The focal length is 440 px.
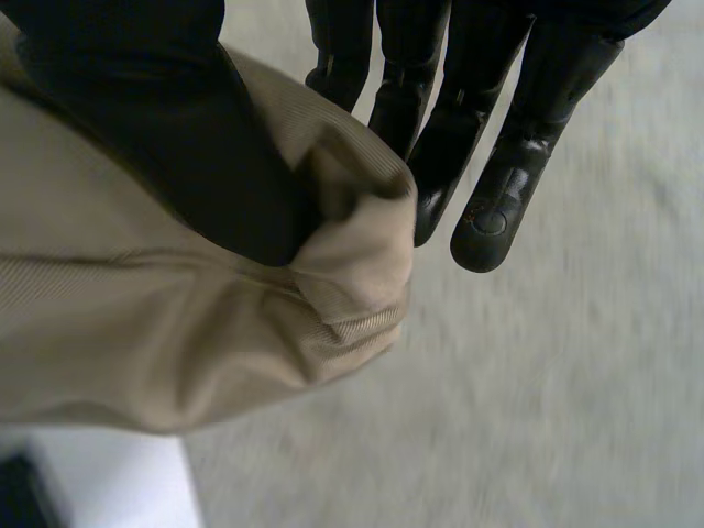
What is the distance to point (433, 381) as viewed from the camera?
0.44 m

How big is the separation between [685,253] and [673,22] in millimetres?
271

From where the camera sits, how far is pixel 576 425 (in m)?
0.41

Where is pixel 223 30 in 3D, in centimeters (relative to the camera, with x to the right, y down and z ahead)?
(-16.6, -30.7, 57.4)

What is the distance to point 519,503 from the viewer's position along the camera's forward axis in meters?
0.40

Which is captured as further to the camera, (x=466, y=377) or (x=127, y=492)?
(x=466, y=377)

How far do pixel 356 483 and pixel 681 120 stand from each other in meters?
0.51

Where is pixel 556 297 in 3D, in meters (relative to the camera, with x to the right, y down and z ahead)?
(0.211, 0.038, 0.439)

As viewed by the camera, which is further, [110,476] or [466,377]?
[466,377]

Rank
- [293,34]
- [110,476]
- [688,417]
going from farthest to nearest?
[293,34] → [688,417] → [110,476]

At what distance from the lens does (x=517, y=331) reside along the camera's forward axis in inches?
17.19

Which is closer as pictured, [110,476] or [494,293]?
[110,476]

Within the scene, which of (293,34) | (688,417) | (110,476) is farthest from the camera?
(293,34)

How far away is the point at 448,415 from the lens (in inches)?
16.83

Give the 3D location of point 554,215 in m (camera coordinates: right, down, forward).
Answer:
(0.219, -0.048, 0.457)

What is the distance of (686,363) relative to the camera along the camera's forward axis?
0.41m

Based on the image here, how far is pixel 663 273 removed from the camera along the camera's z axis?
430 mm

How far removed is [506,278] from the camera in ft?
1.48

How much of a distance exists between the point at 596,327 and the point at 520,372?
8.8cm

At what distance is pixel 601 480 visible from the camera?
397mm

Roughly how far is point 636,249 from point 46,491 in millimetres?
540

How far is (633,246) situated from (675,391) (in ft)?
0.47
